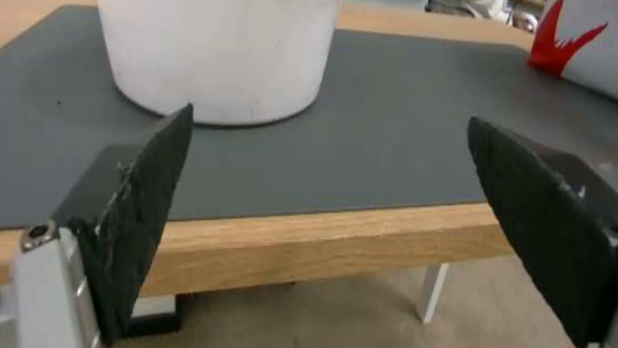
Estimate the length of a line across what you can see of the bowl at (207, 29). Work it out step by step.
True span ≈ 19.4 cm
Edges: (98, 10), (329, 51)
Apparent span = √((329 - 98)² + (51 - 10)²) = 235 px
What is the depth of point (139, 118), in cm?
29.3
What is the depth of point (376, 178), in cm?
28.3
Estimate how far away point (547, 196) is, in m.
0.09
